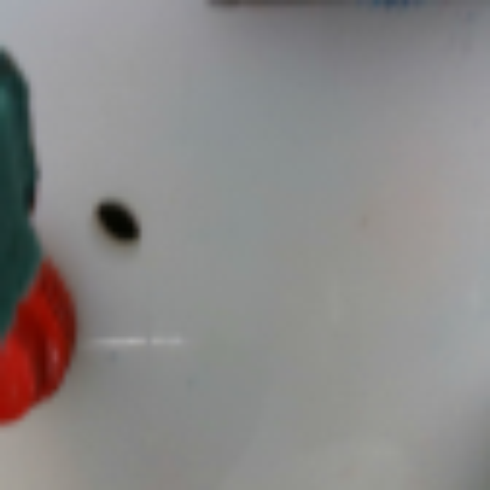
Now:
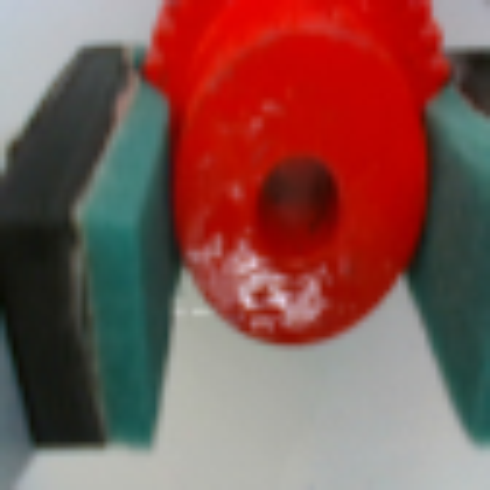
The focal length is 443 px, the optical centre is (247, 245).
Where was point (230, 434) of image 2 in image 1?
[212, 386]
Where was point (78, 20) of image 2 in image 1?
out of view
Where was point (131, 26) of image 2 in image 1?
out of view
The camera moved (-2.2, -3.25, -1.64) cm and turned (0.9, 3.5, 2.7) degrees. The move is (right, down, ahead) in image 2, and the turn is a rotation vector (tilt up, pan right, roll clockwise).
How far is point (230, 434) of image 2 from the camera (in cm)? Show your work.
Same point in image 1: (212, 386)
Lens distortion: too large to triangulate
Estimated depth ≈ 27.8 cm
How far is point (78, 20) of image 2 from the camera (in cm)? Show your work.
Same point in image 1: out of view, so can't triangulate
Estimated depth ≈ 23.3 cm
